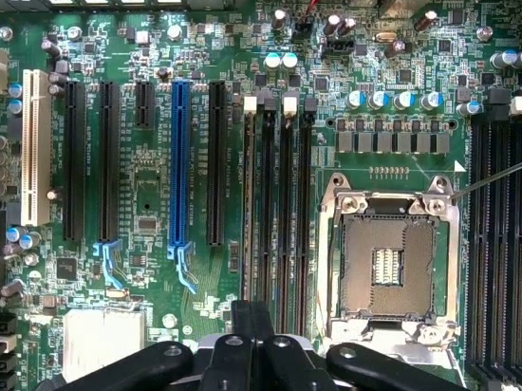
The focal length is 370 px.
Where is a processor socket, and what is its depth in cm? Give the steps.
Position in the image: (386, 266)
Edge pixels: (318, 267), (457, 269)
Size in pixels = sqrt((457 - 318)^2 + (269 - 267)^2) = 139 px
Actual size: about 7.7 cm
Depth = focal length * actual size / size in pixels = 370 * 7.7 / 139 = 20.5 cm
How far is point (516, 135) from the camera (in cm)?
20.0
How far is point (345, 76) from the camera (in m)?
0.208
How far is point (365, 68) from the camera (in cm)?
20.8
